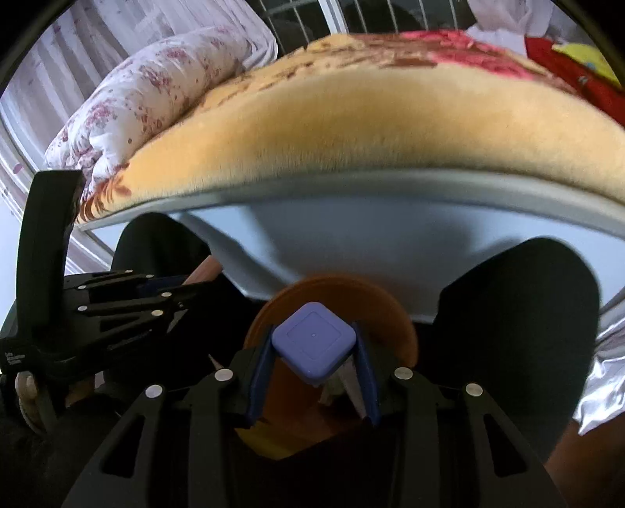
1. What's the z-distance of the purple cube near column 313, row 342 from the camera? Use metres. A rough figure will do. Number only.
0.10
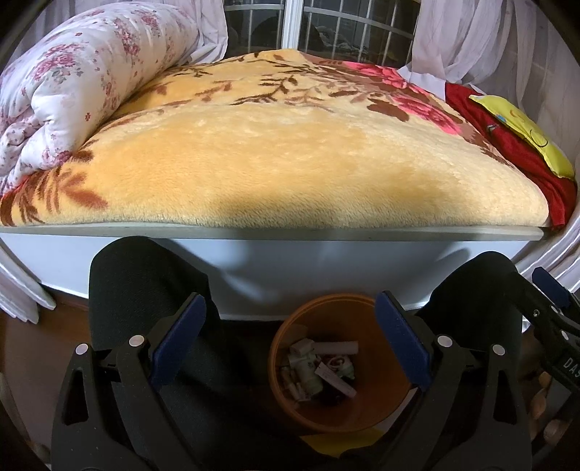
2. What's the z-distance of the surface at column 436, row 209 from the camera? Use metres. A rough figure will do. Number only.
0.19
